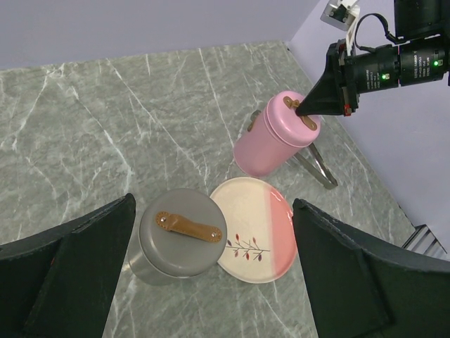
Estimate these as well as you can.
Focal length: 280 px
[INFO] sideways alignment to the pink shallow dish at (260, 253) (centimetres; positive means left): -7
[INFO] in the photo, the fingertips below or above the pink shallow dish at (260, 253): above
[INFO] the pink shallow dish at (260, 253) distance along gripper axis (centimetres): 13
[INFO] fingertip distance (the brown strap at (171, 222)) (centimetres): 17
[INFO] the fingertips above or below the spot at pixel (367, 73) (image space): below
